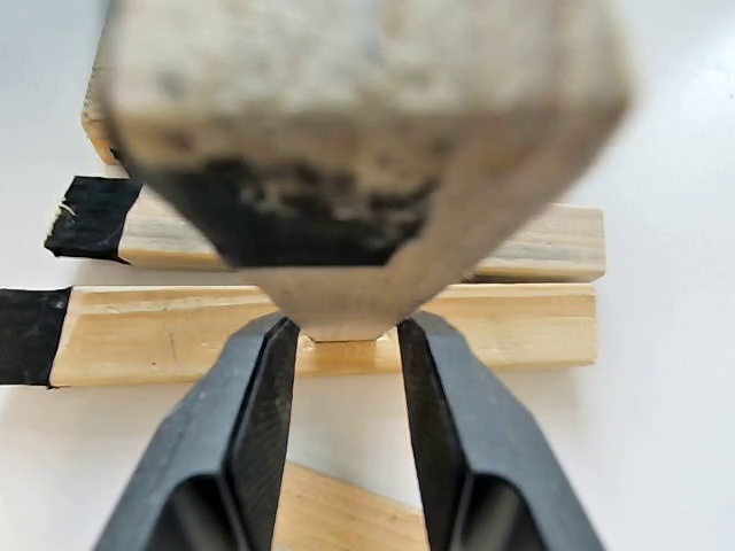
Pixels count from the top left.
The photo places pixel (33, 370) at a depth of 4.8 inches.
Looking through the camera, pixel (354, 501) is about 4.5 inches away.
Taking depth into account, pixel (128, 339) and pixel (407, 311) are 4.3 inches apart.
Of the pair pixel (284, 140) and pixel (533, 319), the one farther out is pixel (533, 319).
